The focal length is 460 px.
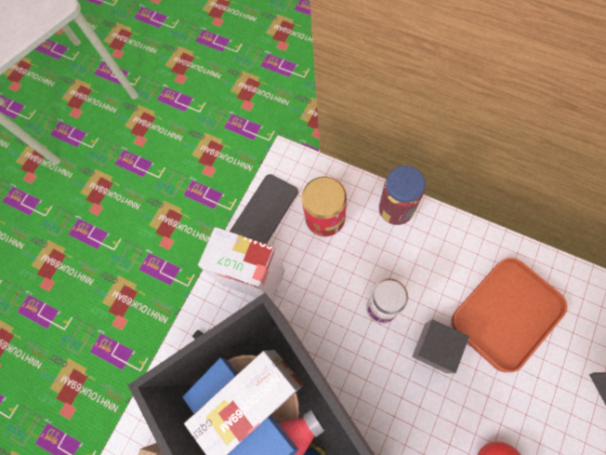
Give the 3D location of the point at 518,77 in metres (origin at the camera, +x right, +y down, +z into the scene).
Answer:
(0.354, -0.246, 0.744)

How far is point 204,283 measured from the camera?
82.3cm

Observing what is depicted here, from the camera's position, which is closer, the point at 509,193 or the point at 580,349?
the point at 580,349

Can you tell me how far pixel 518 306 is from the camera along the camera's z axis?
0.771 meters

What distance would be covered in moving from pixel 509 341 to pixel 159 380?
0.551 meters

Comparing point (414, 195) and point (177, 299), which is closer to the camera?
point (414, 195)

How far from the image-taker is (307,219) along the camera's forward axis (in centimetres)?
78.4

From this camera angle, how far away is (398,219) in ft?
2.606

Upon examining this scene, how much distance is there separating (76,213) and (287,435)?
1.381m

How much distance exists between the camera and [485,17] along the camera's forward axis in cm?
66.8

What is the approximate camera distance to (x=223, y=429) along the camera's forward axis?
54.2 centimetres

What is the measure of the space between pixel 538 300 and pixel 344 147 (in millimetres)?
657

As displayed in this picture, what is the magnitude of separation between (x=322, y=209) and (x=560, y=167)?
1.708 feet

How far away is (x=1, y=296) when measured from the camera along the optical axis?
1573 mm

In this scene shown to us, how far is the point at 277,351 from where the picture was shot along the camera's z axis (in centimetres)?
77.5

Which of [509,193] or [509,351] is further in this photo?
[509,193]

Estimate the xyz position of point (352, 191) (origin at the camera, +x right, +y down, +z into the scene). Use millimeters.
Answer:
(94, -68, 858)
